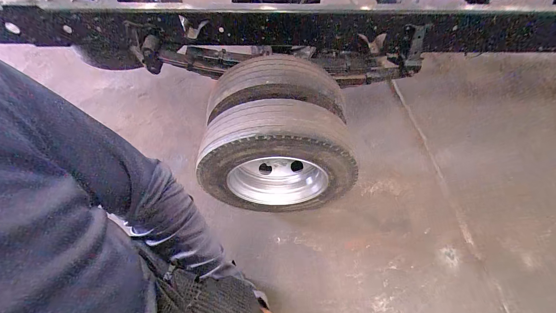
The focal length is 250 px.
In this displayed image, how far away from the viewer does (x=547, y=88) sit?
1.455 m

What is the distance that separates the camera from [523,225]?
148.0 cm

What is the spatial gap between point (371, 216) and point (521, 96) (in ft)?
3.853

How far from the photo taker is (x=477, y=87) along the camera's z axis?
1573 millimetres

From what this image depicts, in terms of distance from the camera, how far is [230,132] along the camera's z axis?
3.088 feet

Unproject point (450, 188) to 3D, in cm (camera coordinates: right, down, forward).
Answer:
(109.3, 20.1, 159.5)

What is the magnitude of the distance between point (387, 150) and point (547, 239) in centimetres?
98.0

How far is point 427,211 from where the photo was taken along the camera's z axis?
151.9cm

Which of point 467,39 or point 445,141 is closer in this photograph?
point 467,39

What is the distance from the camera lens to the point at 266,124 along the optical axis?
0.898 meters

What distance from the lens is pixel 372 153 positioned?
1622 mm

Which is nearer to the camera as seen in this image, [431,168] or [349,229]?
[349,229]

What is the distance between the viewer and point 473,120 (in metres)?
1.646

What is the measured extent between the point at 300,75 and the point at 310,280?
3.310ft

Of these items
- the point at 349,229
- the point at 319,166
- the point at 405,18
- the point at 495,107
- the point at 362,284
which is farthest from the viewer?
the point at 495,107

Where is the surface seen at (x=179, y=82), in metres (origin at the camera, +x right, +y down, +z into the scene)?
(-0.752, -0.569, 1.935)

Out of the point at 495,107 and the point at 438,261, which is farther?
the point at 495,107

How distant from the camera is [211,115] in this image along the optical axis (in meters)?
1.168

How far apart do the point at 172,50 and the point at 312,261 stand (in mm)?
1295

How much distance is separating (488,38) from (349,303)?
1.535 meters

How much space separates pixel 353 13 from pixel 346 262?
1237mm

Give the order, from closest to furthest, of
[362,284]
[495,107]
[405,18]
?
[405,18] < [362,284] < [495,107]

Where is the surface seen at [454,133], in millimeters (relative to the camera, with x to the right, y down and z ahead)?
(1163, -152, 1660)
